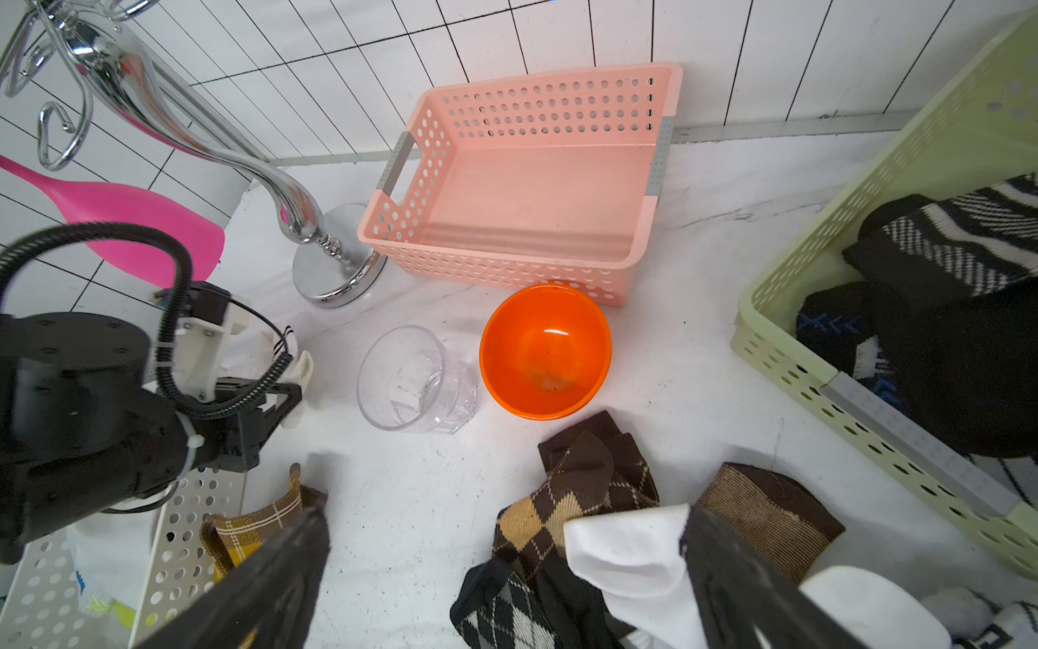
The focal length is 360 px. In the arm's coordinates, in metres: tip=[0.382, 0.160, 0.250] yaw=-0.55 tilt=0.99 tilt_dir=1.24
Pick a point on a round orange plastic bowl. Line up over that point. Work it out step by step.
Round orange plastic bowl: at (545, 348)
Where the gripper would land: (589, 531)
Error right in the image ~ -0.029 m
Error up in the image ~ 0.143 m
Image right, in the arm's axes = (cos(yaw), sin(yaw)) = (cos(-0.55), sin(-0.55)) = (0.853, -0.523)
Image up, in the arm's axes = (-sin(yaw), cos(yaw)) = (0.523, 0.853)
Move = error right * image right + error up * image up = -0.029 * (0.853, -0.523) + 0.143 * (0.523, 0.853) = (0.050, 0.137) m
Goal = tip + move = (0.382, 0.160) + (0.050, 0.137) = (0.432, 0.297) m
Length of the move = sqrt(0.050**2 + 0.137**2) = 0.146 m
Lined up before the move (within 0.02 m)? 0.146 >= 0.02, so no
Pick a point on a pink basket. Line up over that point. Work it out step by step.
Pink basket: at (531, 199)
Where the gripper would land: (589, 531)
Error right in the image ~ -0.037 m
Error up in the image ~ 0.329 m
Image right, in the arm's axes = (cos(yaw), sin(yaw)) = (cos(-0.55), sin(-0.55)) = (0.853, -0.523)
Image up, in the arm's axes = (-sin(yaw), cos(yaw)) = (0.523, 0.853)
Move = error right * image right + error up * image up = -0.037 * (0.853, -0.523) + 0.329 * (0.523, 0.853) = (0.141, 0.300) m
Goal = tip + move = (0.382, 0.160) + (0.141, 0.300) = (0.523, 0.460) m
Length of the move = sqrt(0.141**2 + 0.300**2) = 0.331 m
Lined up before the move (within 0.02 m)? 0.331 >= 0.02, so no
